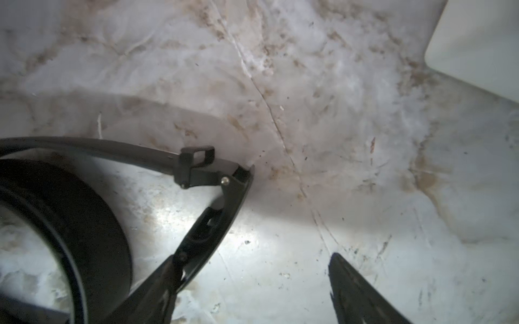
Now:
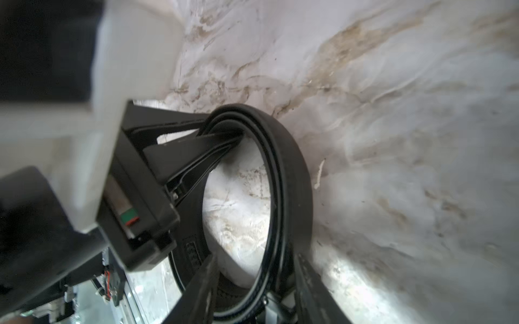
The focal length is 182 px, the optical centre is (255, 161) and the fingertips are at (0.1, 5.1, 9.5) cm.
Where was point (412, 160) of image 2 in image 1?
[163, 103]
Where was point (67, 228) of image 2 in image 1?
out of view
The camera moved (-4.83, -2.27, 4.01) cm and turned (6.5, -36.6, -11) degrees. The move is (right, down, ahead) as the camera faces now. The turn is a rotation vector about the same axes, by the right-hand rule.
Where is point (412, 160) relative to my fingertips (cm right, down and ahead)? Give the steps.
In image 1: (163, 103)
Lens distortion: small
With the camera's turn undone = (163, 103) rotated by (-6.5, 36.6, 11) degrees = (296, 125)
Shift in x = 296 - 412 = -116 px
Pixels from centre = 296 - 255 = 41 px
Depth = (focal length · move right - pixels from centre · move ahead) / shift = (182 · (-4.83) - 41 · 4.01) / (-116) = (-879.06 - 164.41) / (-116) = -1043.47 / (-116) = 9.0 cm
Right of the camera = (x - centre x) · depth / focal length = (412 - 255) · 9.0 / 182 = 7.8 cm
Down from the camera = (y - centre y) · depth / focal length = (160 - 161) · 9.0 / 182 = 0.0 cm
From the fingertips = (right, down, depth) - fingertips = (7.8, 0.0, 9.0) - (0.1, 5.1, 9.5) = (7.7, -5.1, -0.5) cm
Between the fingers? no
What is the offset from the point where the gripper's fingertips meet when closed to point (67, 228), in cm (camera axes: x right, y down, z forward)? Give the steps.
In image 1: out of view, so can't triangulate
Estimated depth ≈ 8.1 cm
Right of the camera ≈ -8.4 cm
Down from the camera ≈ 2.8 cm
From the fingertips = (right, down, depth) - fingertips = (-8.4, 2.8, 8.1) - (0.1, 5.1, 9.5) = (-8.5, -2.3, -1.4) cm
Between the fingers? no
